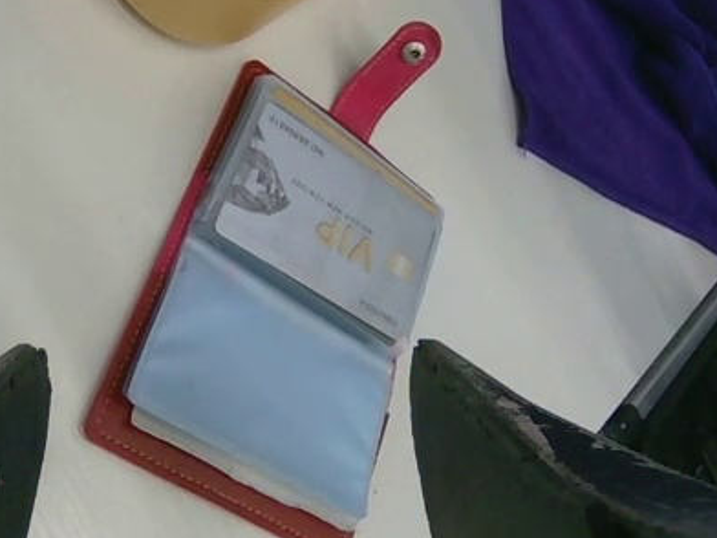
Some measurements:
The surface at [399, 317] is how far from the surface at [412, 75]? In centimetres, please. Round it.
About 10 cm.
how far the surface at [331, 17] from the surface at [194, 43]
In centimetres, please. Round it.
About 8 cm.
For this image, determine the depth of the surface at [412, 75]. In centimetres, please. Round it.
About 33 cm.
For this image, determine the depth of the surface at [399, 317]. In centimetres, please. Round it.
About 30 cm.
